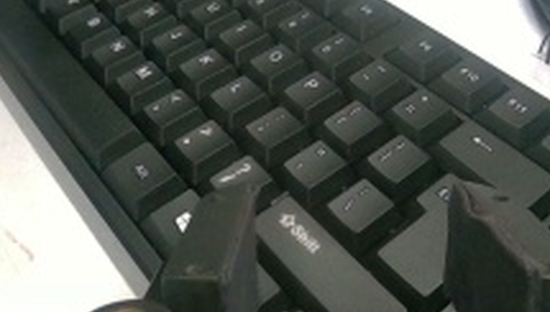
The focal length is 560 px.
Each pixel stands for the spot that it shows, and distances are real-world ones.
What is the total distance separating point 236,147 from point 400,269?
0.063m

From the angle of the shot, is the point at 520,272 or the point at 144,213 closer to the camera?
the point at 520,272

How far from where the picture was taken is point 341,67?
186mm

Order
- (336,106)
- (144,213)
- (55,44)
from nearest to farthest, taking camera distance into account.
(144,213), (336,106), (55,44)

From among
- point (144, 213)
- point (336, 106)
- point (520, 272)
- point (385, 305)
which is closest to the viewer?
point (520, 272)

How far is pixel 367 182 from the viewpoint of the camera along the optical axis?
152mm

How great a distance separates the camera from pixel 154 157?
0.165 meters

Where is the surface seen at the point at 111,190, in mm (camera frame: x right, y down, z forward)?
(-48, 10, 164)

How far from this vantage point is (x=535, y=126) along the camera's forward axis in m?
0.162

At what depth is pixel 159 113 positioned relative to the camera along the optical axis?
0.579ft

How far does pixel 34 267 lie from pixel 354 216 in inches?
3.75

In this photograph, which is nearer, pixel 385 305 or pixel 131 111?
pixel 385 305

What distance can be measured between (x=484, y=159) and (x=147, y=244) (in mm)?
96

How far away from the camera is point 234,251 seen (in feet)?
0.261

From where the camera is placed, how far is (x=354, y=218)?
0.144 m

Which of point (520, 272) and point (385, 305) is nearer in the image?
point (520, 272)

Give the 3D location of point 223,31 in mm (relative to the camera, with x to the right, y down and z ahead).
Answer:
(-18, -43, 201)

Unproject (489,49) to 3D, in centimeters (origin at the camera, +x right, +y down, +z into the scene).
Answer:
(8.5, -4.2, 21.9)

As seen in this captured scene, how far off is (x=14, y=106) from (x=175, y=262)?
0.541 ft

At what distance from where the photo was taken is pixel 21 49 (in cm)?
20.8

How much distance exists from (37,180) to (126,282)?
5.4 centimetres

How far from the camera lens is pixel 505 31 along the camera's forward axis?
0.742ft

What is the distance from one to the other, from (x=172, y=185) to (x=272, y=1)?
0.089 metres
